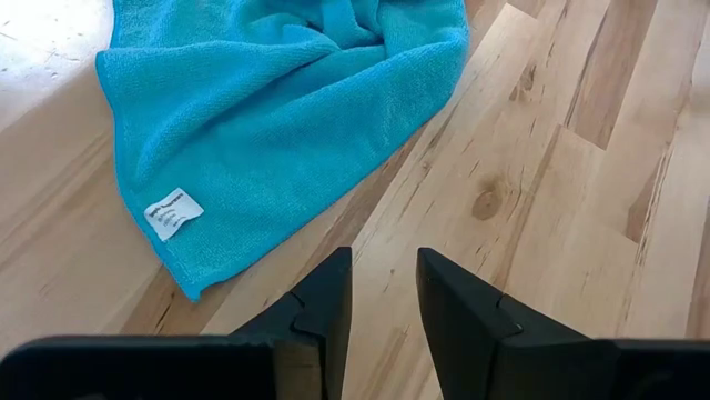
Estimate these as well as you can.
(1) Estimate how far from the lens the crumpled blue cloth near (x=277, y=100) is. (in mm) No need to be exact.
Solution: The depth of the crumpled blue cloth near (x=277, y=100) is 248 millimetres.
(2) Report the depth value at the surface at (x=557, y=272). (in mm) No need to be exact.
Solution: The surface at (x=557, y=272) appears at a camera distance of 244 millimetres.
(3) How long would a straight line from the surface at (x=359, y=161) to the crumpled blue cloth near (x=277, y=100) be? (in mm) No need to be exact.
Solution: In the real scene, the surface at (x=359, y=161) and the crumpled blue cloth near (x=277, y=100) are separated by 71 millimetres, point to point.
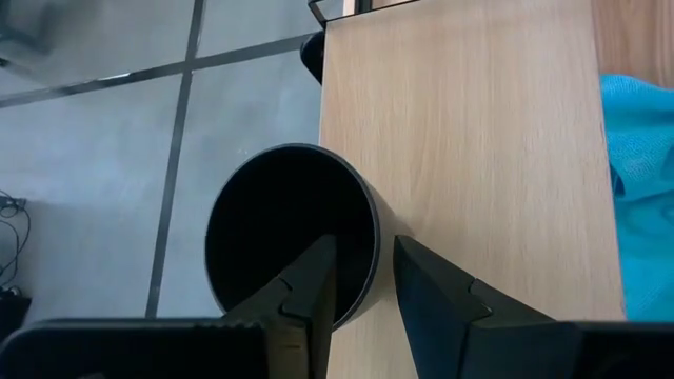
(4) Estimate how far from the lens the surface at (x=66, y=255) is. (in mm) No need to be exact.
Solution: The depth of the surface at (x=66, y=255) is 2102 millimetres.
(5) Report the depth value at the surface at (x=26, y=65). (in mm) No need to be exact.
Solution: The surface at (x=26, y=65) appears at a camera distance of 2729 millimetres.
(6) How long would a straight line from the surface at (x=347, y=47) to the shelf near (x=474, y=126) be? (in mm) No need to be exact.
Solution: In the real scene, the surface at (x=347, y=47) and the shelf near (x=474, y=126) are separated by 129 millimetres, point to point.
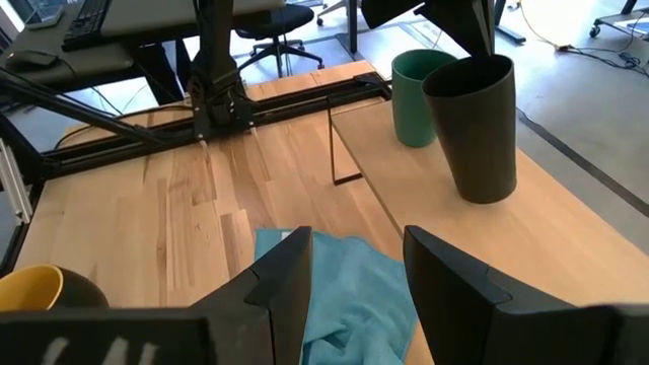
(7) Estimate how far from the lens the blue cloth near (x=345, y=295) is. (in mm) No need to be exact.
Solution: The depth of the blue cloth near (x=345, y=295) is 435 millimetres.
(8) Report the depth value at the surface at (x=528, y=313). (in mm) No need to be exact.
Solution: The surface at (x=528, y=313) appears at a camera distance of 49 millimetres.
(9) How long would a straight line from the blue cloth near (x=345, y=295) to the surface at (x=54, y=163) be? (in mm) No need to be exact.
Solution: In the real scene, the blue cloth near (x=345, y=295) and the surface at (x=54, y=163) are separated by 637 millimetres, point to point.
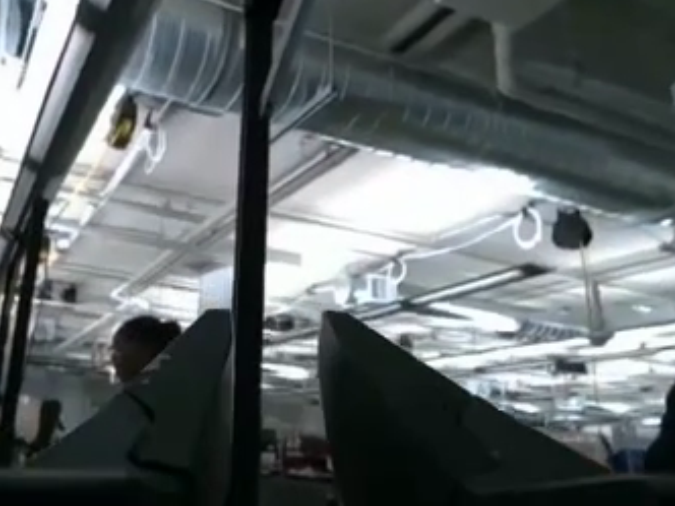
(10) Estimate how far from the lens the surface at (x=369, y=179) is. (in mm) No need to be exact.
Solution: The depth of the surface at (x=369, y=179) is 4209 millimetres.
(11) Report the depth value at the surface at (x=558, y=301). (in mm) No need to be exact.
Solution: The surface at (x=558, y=301) appears at a camera distance of 5350 millimetres.
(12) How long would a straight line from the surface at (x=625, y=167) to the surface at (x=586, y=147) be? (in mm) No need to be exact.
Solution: In the real scene, the surface at (x=625, y=167) and the surface at (x=586, y=147) are separated by 277 millimetres, point to point.
